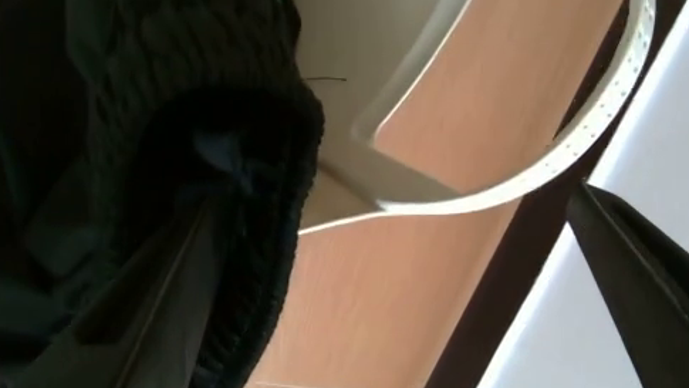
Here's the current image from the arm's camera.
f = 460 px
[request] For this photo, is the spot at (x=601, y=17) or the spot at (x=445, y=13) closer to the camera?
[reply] The spot at (x=445, y=13) sits closer.
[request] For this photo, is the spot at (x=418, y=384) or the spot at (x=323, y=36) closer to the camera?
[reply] The spot at (x=323, y=36) sits closer.
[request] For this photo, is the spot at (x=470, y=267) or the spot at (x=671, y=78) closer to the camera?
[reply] The spot at (x=671, y=78) sits closer.
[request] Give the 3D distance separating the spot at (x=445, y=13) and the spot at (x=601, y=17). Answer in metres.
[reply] roughly 0.488 m
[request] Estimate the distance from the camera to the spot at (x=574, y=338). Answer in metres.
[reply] Somewhere near 0.566 m.
